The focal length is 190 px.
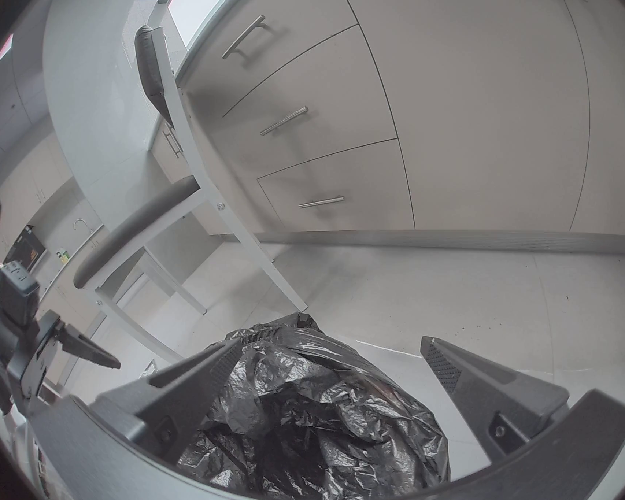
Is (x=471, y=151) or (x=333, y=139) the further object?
(x=333, y=139)

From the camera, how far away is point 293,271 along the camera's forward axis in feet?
2.31

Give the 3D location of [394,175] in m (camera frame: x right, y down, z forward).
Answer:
(0.174, -0.159, 0.366)

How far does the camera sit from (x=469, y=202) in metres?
0.31

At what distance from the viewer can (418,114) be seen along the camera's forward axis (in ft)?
0.84

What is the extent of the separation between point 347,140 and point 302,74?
17.1 centimetres

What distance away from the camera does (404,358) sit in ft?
1.07

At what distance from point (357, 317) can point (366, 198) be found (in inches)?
11.68

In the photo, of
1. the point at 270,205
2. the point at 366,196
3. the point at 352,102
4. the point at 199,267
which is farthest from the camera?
the point at 199,267

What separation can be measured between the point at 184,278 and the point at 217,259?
273 millimetres

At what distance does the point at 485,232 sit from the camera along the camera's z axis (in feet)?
1.21

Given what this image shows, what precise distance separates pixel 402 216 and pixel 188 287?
45.64 inches

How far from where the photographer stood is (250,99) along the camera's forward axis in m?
0.39

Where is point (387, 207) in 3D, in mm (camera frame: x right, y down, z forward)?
(181, -103, 430)

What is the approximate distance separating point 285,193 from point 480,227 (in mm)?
540

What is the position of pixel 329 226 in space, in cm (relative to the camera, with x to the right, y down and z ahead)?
(5.4, -7.2, 58.1)

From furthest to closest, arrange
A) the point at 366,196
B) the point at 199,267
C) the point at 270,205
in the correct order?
the point at 199,267 > the point at 270,205 > the point at 366,196

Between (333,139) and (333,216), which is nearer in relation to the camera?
(333,139)

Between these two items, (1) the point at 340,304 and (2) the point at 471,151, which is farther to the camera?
(1) the point at 340,304

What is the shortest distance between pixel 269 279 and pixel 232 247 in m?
0.55

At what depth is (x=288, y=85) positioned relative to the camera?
0.33 meters

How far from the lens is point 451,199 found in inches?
12.95

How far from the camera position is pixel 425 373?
28.5cm
